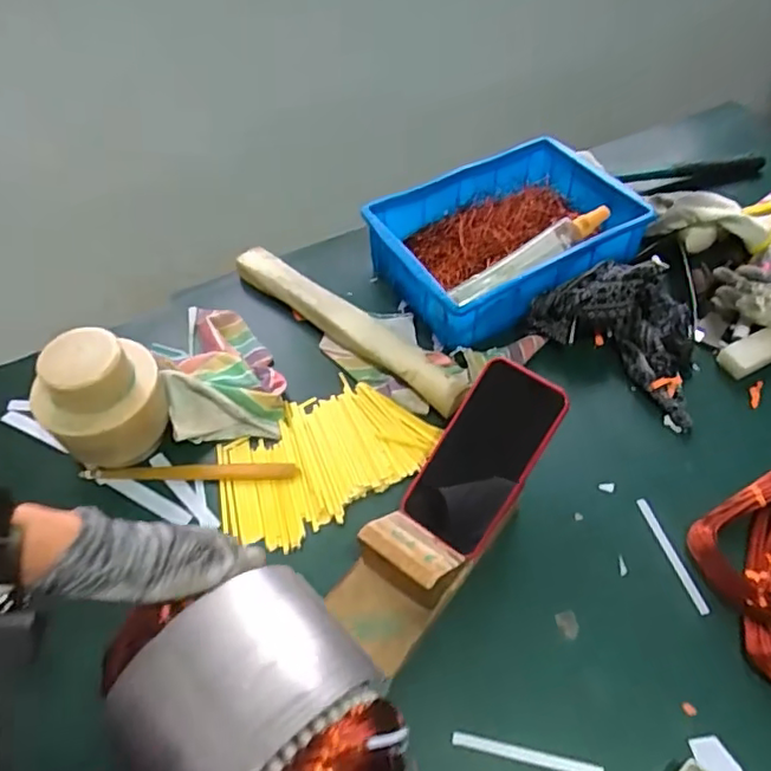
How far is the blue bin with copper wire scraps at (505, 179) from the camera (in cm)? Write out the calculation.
Opposite edges: (392, 288), (639, 194)
Physical size ≈ 31.4 cm
Apparent size = √((639 - 392)² + (288 - 194)²) = 264 px
Focal length ≈ 660 px
Distance = focal length · physical size / apparent size = 660 · 31.4 / 264 = 78.5 cm
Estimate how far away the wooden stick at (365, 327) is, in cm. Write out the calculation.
Opposite edges: (245, 252), (462, 401)
Physical size ≈ 29.6 cm
Apparent size = √((462 - 245)² + (401 - 252)²) = 263 px
Distance = focal length · physical size / apparent size = 660 · 29.6 / 263 = 74.3 cm
